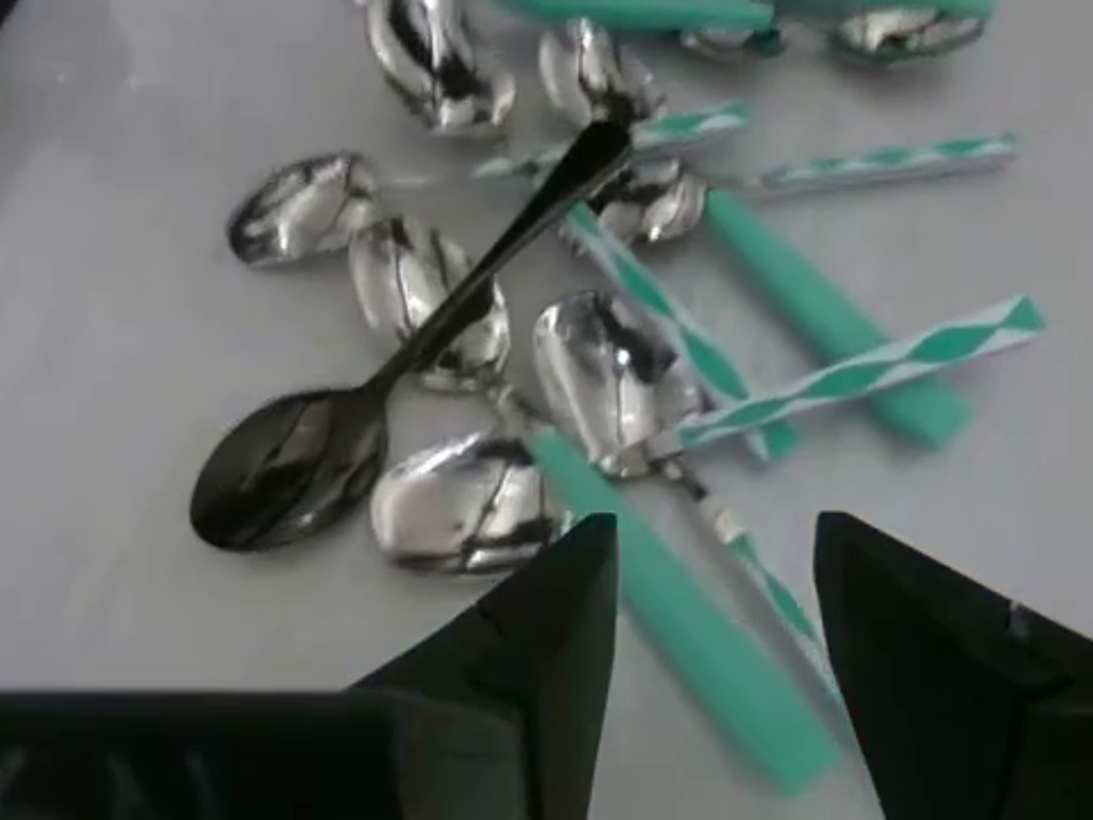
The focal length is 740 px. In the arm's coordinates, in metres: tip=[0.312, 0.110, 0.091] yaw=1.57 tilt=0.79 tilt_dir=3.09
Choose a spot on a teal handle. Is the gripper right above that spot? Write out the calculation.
Teal handle: pixel (697, 627)
Where the gripper would land: (671, 622)
Error right in the picture ~ 0.007 m
Error up in the picture ~ -0.001 m
Picture right, in the arm's axes = (cos(yaw), sin(yaw)) = (cos(1.57), sin(1.57)) = (0.001, 1.000)
Picture up, in the arm's axes = (-sin(yaw), cos(yaw)) = (-1.000, 0.001)
Move = error right * picture right + error up * picture up = 0.007 * (0.001, 1.000) + (-0.001) * (-1.000, 0.001) = (0.001, 0.007) m
Goal = tip + move = (0.312, 0.110) + (0.001, 0.007) = (0.313, 0.117) m
Distance to move = sqrt(0.001**2 + 0.007**2) = 0.007 m
Lined up (within 0.02 m)? 0.007 < 0.02, so yes
